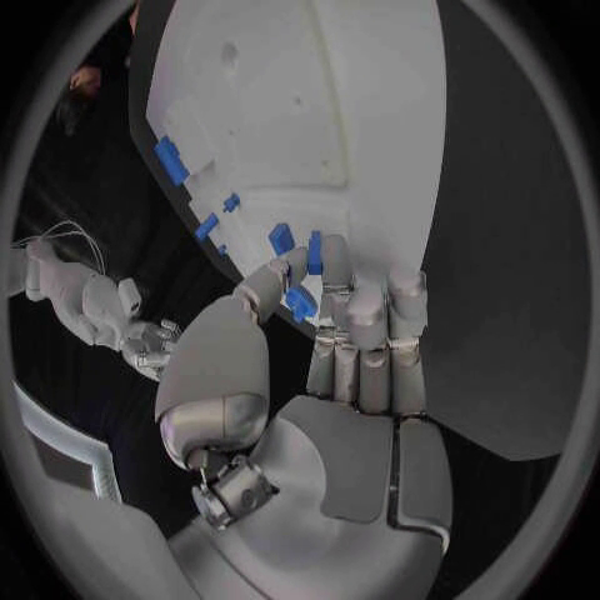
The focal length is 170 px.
What's the z-distance of the surface at (436, 274) from the camera? (Unit: centimetres) Answer: 10 cm
Between the surface at (425, 244) and the surface at (234, 174), which is at greater depth? Answer: the surface at (234, 174)
Between the surface at (355, 135) and the surface at (305, 228), which is nearer the lens? Answer: the surface at (355, 135)
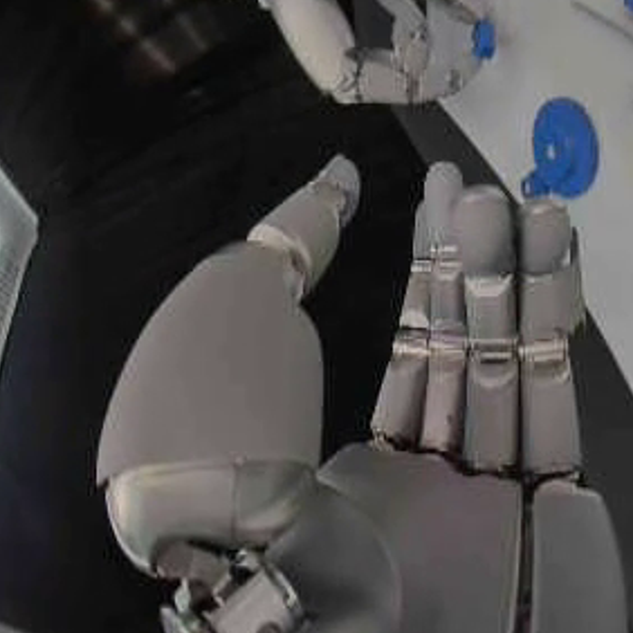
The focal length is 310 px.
What's the z-distance of the surface at (573, 32) from the camera? (Unit: centimetres) Answer: 12 cm
Between the surface at (604, 43) and the surface at (512, 95), which is at greater depth? Answer: the surface at (512, 95)
Between the surface at (526, 32) and the surface at (625, 245), which is nearer the lens? Answer: the surface at (625, 245)
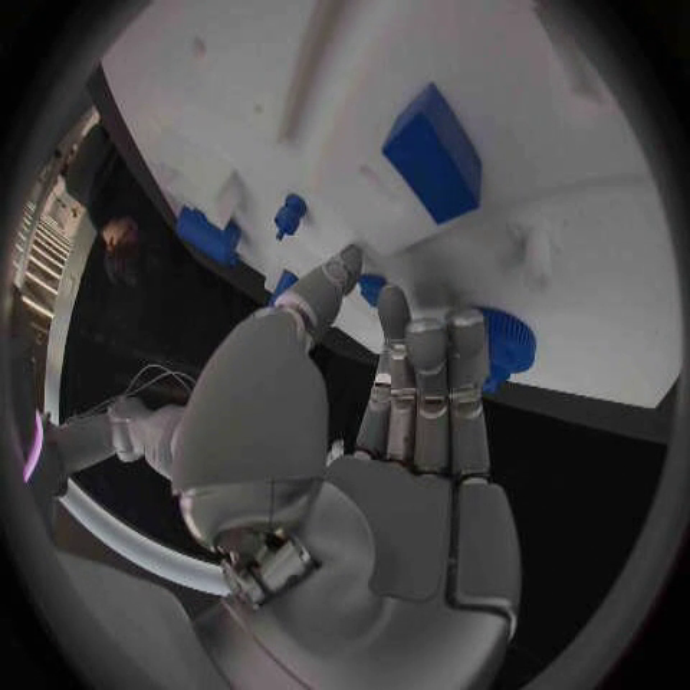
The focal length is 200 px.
What's the z-distance of the surface at (311, 163) from the camera? (Unit: centimetres) Answer: 7 cm
Between the surface at (214, 233) and the surface at (345, 204), which is at greater depth? Answer: the surface at (214, 233)
Between the surface at (495, 171) and the surface at (375, 184), which is nearer the lens? Answer: the surface at (495, 171)
